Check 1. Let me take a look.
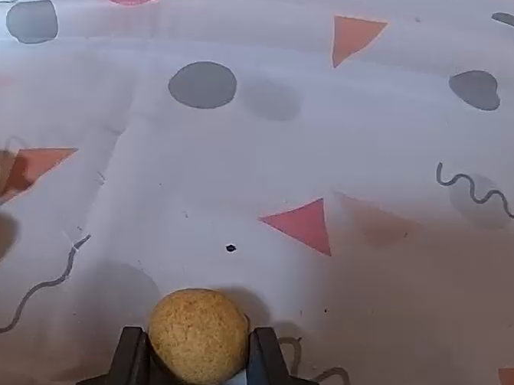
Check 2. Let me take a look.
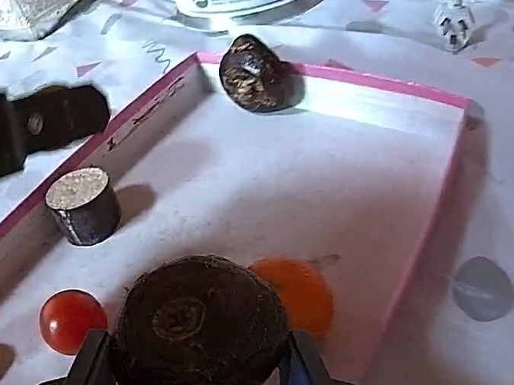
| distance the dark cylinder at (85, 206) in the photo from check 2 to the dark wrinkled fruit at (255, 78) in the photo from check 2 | 0.12m |
